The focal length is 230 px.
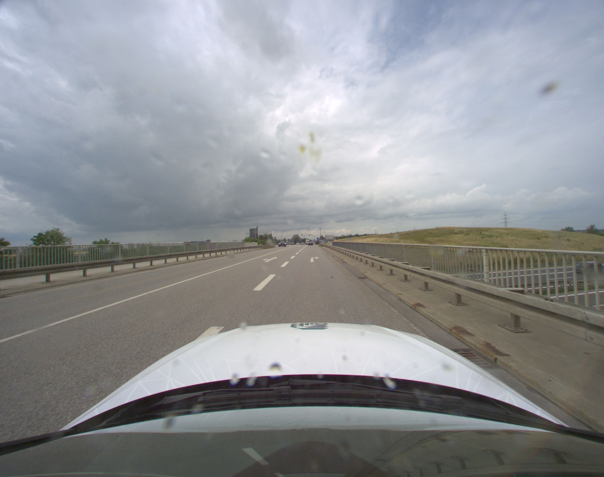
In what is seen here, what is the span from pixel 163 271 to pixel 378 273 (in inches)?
433

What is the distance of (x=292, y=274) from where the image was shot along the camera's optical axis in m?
10.4

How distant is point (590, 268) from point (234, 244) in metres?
36.6

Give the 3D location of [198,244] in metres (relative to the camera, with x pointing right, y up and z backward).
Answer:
(-11.78, -0.79, -24.65)

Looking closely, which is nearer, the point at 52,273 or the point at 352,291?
the point at 352,291

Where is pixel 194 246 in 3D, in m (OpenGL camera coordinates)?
(-11.83, -0.94, -23.94)

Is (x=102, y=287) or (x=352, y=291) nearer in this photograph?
(x=352, y=291)

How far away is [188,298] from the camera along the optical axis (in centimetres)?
601

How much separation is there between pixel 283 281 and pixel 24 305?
22.5 feet

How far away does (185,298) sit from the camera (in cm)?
616

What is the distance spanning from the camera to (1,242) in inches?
1387

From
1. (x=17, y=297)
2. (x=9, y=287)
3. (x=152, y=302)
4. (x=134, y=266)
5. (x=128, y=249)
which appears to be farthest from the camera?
(x=128, y=249)

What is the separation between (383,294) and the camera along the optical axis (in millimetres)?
6139

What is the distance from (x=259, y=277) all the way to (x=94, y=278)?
281 inches

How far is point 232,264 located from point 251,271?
15.1ft

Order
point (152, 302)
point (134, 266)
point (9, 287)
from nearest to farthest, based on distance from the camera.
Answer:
point (152, 302) < point (9, 287) < point (134, 266)

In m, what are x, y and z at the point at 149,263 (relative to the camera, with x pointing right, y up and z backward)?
(-9.45, -1.56, -13.67)

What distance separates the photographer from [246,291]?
6.82 meters

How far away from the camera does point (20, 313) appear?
4993mm

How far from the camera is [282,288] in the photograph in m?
7.18

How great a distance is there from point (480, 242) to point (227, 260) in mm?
75436

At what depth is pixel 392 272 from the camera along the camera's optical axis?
28.9 feet

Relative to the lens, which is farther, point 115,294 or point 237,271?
point 237,271
